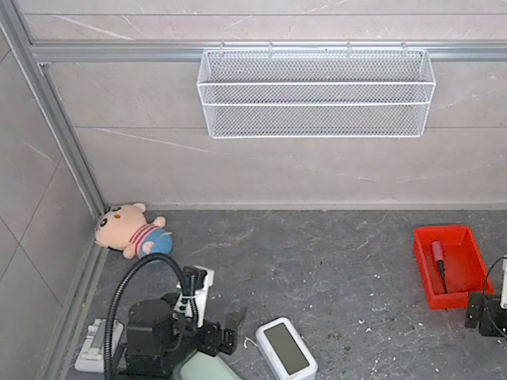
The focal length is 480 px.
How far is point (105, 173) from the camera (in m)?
1.199
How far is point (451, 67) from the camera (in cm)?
98.8
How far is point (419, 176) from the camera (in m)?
1.198
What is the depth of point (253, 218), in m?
1.218
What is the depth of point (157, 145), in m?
1.121
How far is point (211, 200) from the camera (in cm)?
126.1
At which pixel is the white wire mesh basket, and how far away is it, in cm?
(239, 101), 90.2 cm
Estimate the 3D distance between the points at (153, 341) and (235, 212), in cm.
61.9
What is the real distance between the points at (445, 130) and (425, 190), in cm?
18.2
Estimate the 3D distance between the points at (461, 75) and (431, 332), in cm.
53.8
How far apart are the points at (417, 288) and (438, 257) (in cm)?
9.4
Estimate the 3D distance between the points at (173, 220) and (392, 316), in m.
0.596
